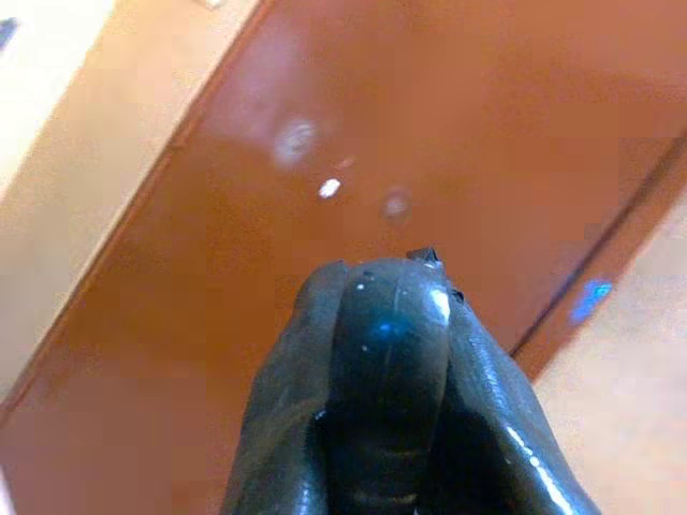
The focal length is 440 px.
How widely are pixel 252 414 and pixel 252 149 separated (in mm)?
854

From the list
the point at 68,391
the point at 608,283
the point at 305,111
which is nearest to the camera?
the point at 608,283

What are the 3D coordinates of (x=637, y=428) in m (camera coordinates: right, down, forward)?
(0.338, 0.205, 0.506)

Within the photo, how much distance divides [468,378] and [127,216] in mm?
1024

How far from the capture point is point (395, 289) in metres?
0.062

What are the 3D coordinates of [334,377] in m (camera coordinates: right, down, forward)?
(-0.001, 0.017, 0.060)

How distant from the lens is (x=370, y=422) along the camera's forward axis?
5.9cm

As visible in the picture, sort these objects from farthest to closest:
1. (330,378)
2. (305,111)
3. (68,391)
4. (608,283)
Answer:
(68,391)
(305,111)
(608,283)
(330,378)

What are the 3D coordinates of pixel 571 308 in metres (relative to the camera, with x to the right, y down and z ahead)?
(0.305, 0.076, 0.586)

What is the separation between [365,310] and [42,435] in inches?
47.10

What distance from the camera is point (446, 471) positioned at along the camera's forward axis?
6.1 cm

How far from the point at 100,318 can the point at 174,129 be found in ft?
1.448

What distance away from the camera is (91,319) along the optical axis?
96.3 cm

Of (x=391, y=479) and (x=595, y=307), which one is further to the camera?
(x=595, y=307)

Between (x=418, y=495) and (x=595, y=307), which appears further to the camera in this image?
(x=595, y=307)

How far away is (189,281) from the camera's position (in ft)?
2.859

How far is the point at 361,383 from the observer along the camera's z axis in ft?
0.191

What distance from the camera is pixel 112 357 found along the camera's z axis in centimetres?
92.0

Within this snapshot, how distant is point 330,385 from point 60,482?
1.147 m

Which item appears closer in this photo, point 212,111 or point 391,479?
point 391,479

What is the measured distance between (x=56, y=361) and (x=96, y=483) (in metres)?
0.288

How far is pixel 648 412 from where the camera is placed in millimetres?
505

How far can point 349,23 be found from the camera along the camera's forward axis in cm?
83.5
